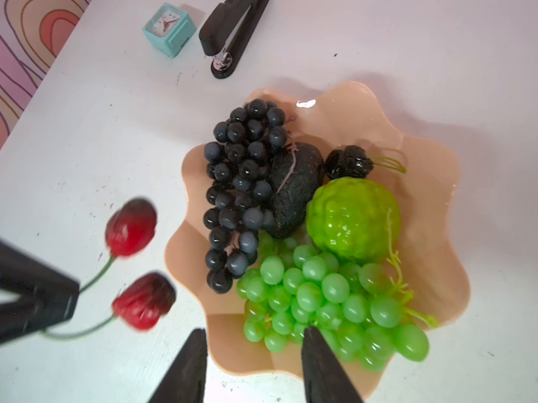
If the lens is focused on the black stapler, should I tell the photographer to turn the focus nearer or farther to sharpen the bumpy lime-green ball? nearer
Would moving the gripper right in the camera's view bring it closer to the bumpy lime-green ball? yes
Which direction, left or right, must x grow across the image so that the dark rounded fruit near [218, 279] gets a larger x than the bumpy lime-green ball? left
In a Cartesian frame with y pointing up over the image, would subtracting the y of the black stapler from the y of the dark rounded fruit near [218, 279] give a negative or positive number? negative
